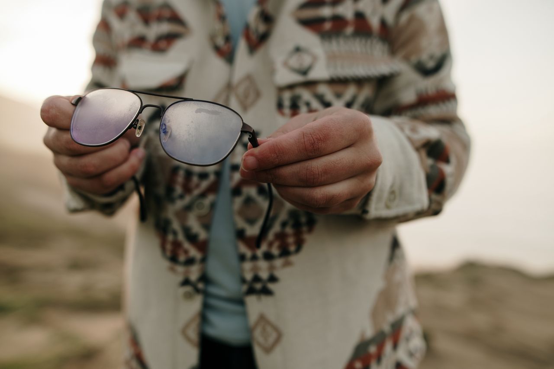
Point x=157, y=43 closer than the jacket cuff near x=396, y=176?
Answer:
No
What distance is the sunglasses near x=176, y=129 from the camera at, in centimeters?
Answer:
About 25.3 centimeters
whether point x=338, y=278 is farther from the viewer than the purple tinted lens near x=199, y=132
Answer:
Yes
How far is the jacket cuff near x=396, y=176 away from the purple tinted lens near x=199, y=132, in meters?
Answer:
About 0.150 meters
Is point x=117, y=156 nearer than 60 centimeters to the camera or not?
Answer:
Yes
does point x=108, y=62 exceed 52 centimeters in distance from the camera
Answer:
No
